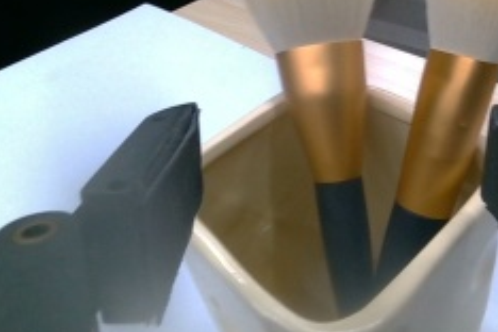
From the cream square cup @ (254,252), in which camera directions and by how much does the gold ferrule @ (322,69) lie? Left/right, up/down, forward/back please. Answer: 0.025m right; 0.070m up; 0.036m back
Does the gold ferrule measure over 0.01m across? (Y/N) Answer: Y
